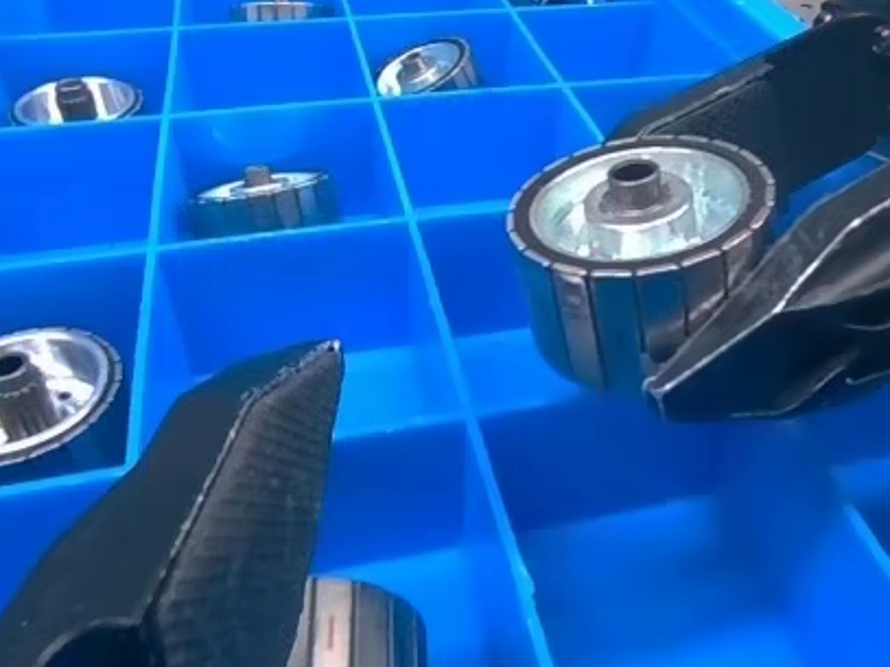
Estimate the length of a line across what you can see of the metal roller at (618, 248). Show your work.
Physical span: about 4.1 cm
Opposite edges: (534, 333), (724, 143)
Span in the image = sqrt((724 - 534)^2 + (333 - 143)^2) = 269 px
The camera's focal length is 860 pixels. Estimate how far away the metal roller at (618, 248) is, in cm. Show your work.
Distance from the camera = focal length * physical span / span in the image = 860 * 4.1 / 269 = 13.1 cm
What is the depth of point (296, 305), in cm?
18.1
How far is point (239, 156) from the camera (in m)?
0.217
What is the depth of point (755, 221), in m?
0.116
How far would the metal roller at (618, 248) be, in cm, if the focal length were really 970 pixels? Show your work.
Distance from the camera = focal length * physical span / span in the image = 970 * 4.1 / 269 = 14.8 cm
